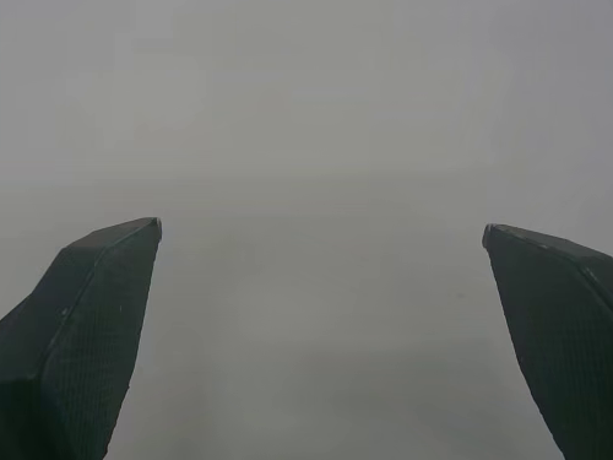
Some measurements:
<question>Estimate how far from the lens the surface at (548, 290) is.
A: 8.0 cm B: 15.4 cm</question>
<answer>A</answer>
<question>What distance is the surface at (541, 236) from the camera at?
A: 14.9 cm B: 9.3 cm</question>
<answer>B</answer>
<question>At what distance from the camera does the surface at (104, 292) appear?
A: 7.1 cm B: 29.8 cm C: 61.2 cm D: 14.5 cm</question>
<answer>A</answer>
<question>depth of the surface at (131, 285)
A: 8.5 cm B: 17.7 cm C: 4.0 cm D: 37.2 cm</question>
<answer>A</answer>
